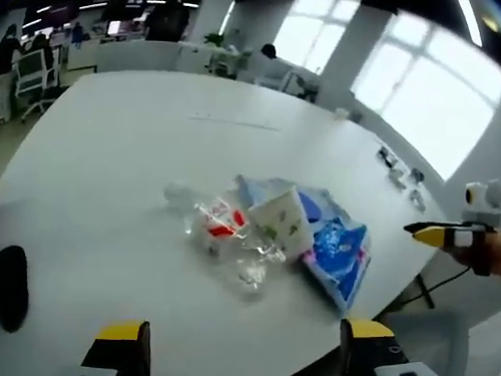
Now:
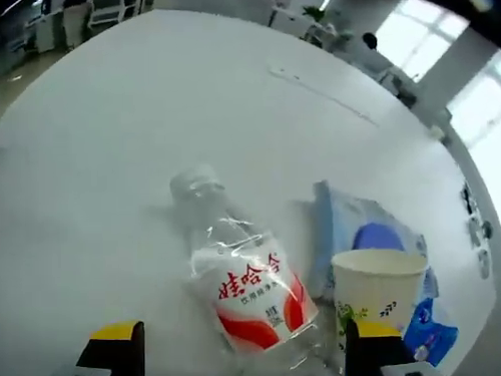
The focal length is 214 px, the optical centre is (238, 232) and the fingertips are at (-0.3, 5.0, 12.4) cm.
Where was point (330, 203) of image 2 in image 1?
[246, 186]
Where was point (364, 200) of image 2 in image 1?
[270, 179]
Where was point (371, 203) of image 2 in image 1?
[275, 179]
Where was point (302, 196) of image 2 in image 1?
[230, 188]
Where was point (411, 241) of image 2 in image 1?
[316, 195]
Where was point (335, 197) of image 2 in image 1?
[249, 182]
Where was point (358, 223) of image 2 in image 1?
[269, 193]
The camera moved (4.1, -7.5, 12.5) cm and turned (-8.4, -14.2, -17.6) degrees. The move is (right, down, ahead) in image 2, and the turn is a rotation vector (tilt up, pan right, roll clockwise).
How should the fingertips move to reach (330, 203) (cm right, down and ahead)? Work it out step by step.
Match in image 1: (246, 186)
Lens distortion: small
Without the rotation = (246, 186) rotated by (8.4, 14.2, 17.6) degrees = (322, 163)
Shift in y = 163 - 203 = -40 px
Pixels from centre = 163 - 232 = -69 px
Depth = (focal length * move down - pixels from centre * move ahead) / shift = (214 * (-7.5) - (-69) * 12.5) / (-40) = (-1605 - (-862.5)) / (-40) = -742.5 / (-40) = 18.6 cm
Right of the camera: about 8.6 cm
Down from the camera: about -2.8 cm
From the fingertips = (right, down, depth) - fingertips = (8.6, -2.8, 18.6) - (-0.3, 5.0, 12.4) = (8.9, -7.8, 6.2) cm
Between the fingers? no
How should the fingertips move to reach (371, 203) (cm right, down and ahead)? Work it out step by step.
Match in image 1: (275, 179)
Lens distortion: too large to triangulate
Depth: about 21.5 cm
Right of the camera: about 15.6 cm
Down from the camera: about -3.5 cm
From the fingertips = (right, down, depth) - fingertips = (15.6, -3.5, 21.5) - (-0.3, 5.0, 12.4) = (15.9, -8.5, 9.1) cm
Between the fingers? no
